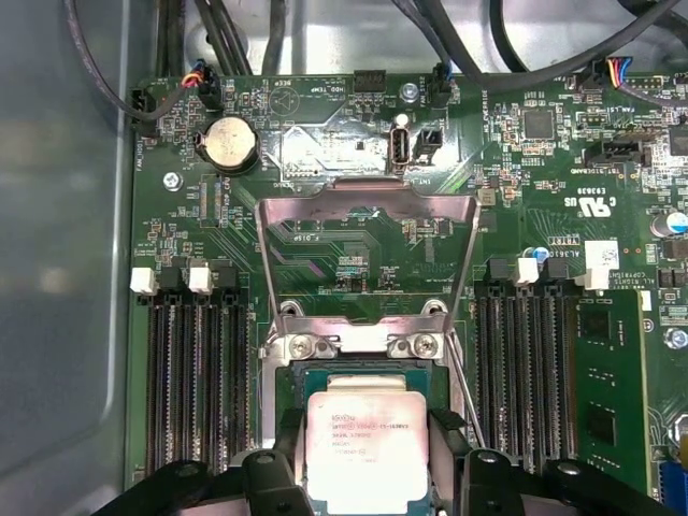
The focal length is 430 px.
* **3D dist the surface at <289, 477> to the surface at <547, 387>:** 10.6 cm
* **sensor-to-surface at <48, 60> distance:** 12.5 cm
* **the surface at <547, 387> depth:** 15.8 cm
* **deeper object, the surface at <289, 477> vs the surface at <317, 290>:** the surface at <317, 290>
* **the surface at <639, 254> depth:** 16.6 cm
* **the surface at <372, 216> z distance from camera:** 16.8 cm
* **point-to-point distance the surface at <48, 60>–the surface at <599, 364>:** 20.0 cm
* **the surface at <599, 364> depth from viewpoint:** 14.4 cm
